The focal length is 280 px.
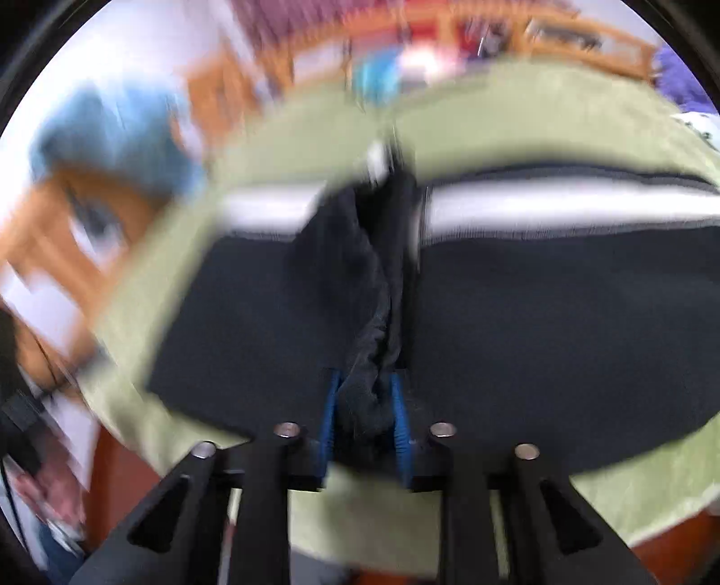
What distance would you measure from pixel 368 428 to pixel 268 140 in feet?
2.495

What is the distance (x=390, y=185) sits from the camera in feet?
0.617

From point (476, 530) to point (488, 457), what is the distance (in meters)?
0.028

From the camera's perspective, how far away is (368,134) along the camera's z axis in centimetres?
42.4

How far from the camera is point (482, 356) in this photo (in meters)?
0.142

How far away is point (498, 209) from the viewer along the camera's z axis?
0.638 ft

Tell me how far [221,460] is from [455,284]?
0.159 meters

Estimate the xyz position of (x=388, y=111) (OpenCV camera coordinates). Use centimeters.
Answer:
(4.7, -40.6, 47.5)

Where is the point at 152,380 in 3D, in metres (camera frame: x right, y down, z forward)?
(-0.208, 0.072, 0.206)

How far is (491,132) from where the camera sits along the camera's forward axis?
32.5 cm

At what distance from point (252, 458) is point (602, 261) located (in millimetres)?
219

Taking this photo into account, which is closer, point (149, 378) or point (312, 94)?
point (149, 378)

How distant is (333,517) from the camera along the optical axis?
0.140 metres

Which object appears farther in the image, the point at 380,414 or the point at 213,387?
the point at 213,387

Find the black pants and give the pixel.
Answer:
(540, 315)

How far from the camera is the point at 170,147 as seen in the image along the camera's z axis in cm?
54.9

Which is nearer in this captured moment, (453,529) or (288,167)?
(453,529)

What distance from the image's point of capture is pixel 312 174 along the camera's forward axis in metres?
0.389
